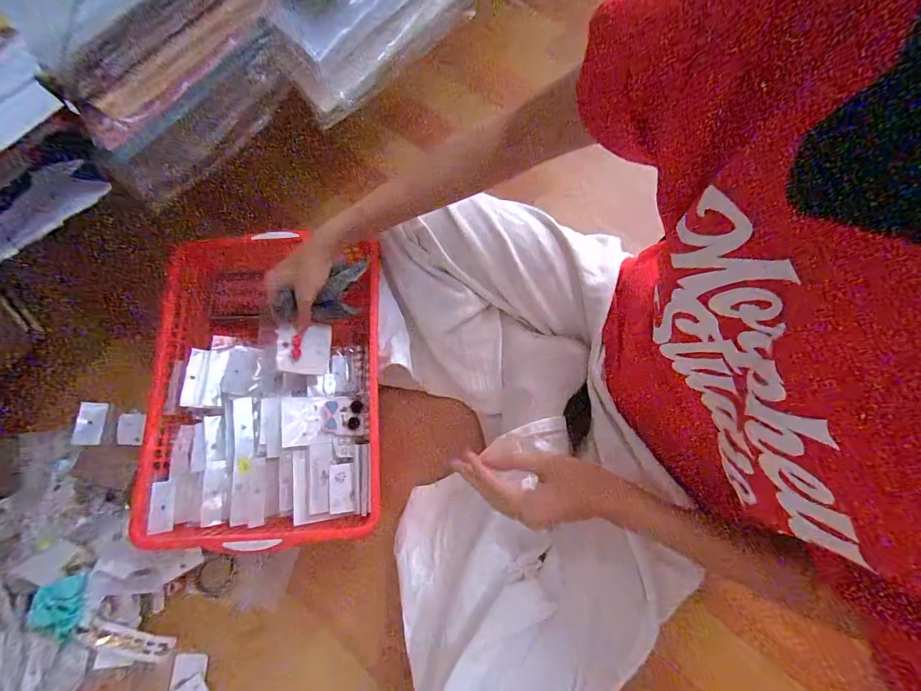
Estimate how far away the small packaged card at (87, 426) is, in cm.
55.9
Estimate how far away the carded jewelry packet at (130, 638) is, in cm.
48.9
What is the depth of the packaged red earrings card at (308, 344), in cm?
51.0
